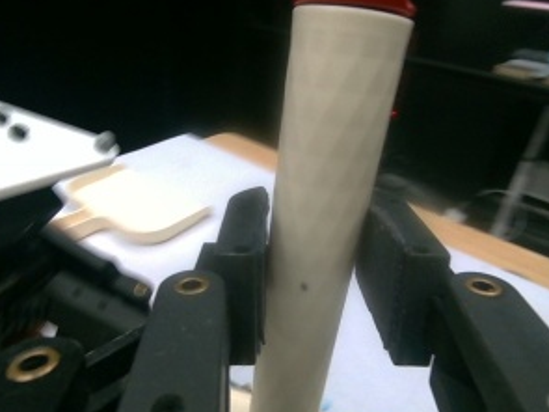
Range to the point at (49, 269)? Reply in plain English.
Looks like 6.0 inches.
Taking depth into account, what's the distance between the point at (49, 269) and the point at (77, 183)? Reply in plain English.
My estimate is 16.3 inches.
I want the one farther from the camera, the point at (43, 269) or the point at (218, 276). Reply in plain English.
That would be the point at (43, 269).
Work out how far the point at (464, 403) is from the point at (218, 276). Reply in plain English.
Approximately 1.8 inches.
